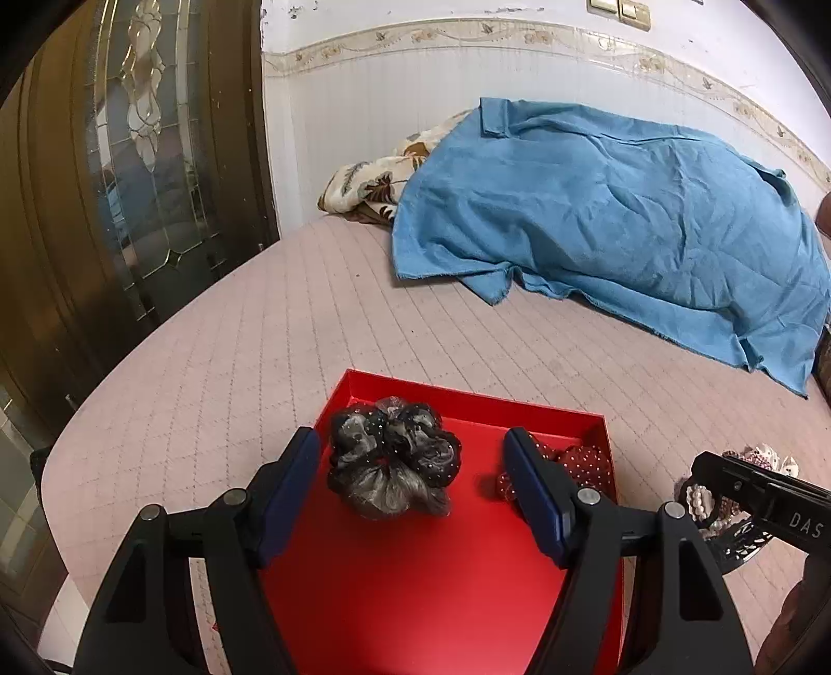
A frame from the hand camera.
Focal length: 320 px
Measured across, the black-and-grey scrunchie at (395, 462) comes to 91 mm.
